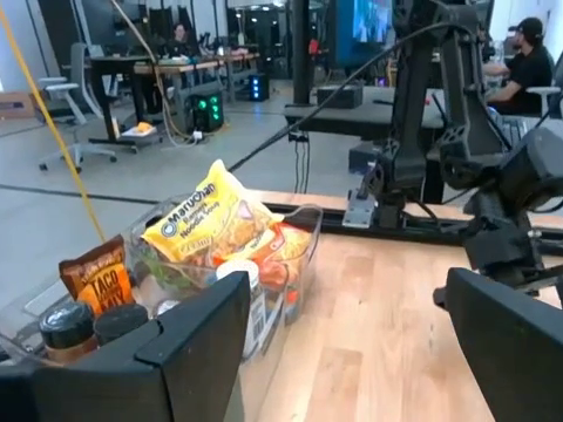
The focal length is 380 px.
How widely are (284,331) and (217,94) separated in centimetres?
478.1

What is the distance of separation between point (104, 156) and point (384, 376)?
13.800ft

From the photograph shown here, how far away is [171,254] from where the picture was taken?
1.627 feet

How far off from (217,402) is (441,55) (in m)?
0.508

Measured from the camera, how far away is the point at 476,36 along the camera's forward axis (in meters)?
0.461

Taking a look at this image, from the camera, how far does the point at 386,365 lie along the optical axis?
0.421 m

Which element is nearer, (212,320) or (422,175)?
(212,320)

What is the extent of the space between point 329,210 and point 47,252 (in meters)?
2.189

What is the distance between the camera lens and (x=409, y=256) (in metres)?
0.629

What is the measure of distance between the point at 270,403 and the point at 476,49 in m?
0.484

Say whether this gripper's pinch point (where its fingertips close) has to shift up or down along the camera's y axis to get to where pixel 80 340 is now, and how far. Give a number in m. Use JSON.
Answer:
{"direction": "down", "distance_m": 0.097}

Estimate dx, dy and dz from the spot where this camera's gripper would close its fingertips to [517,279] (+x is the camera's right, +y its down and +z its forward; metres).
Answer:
(0.220, 0.049, 0.255)

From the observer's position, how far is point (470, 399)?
14.73 inches

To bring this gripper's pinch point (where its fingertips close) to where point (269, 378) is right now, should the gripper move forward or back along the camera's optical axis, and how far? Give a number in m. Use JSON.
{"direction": "forward", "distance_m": 0.308}

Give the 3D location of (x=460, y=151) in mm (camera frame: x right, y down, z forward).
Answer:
(217, -72, 445)

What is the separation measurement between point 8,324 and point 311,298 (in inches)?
13.55

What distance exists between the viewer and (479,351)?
85 millimetres

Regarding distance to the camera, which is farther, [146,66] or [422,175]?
[146,66]

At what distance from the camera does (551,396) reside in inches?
2.43

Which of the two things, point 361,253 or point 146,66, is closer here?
point 361,253

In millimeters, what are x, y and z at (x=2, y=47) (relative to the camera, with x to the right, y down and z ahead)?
(-3628, -2139, 5234)

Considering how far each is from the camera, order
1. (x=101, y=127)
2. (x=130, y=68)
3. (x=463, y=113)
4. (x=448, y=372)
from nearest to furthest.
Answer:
(x=448, y=372), (x=463, y=113), (x=130, y=68), (x=101, y=127)

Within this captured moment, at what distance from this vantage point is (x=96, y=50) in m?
4.089

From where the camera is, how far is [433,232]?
0.663 m

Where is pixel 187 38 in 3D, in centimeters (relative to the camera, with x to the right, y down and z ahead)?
(-117.9, -218.0, 488.6)

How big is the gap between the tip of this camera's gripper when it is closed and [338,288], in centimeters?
46.3

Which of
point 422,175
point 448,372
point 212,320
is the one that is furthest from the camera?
point 422,175
